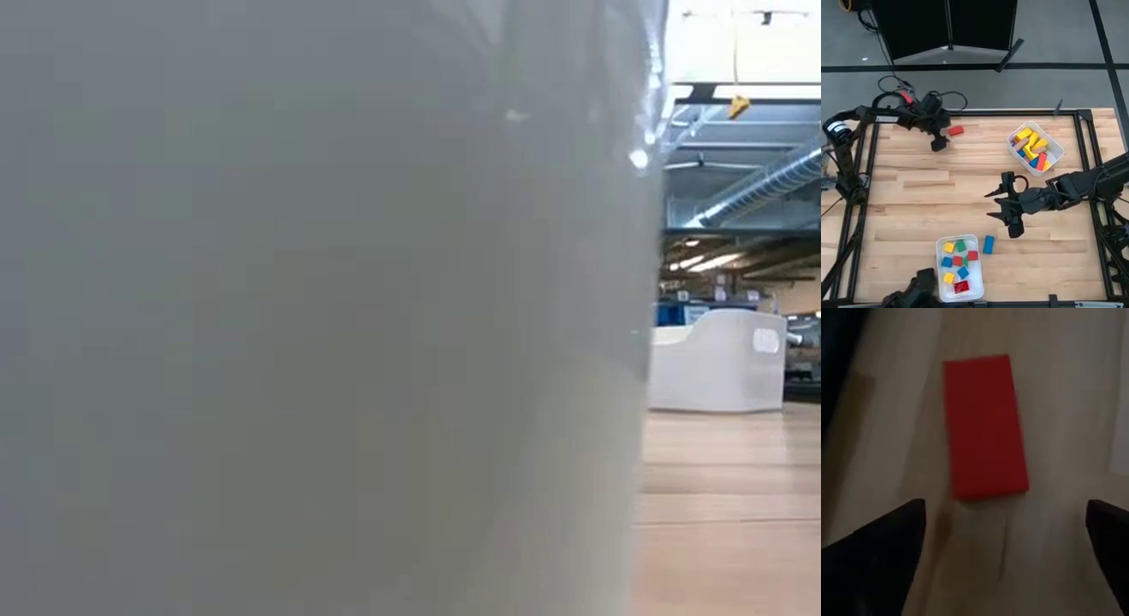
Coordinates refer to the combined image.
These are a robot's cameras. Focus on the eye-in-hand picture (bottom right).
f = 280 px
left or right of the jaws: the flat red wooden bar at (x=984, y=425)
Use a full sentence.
For alignment with the flat red wooden bar at (x=984, y=425), the direction of travel is left.
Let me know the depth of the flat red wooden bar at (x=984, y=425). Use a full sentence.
The depth of the flat red wooden bar at (x=984, y=425) is 11.8 centimetres.
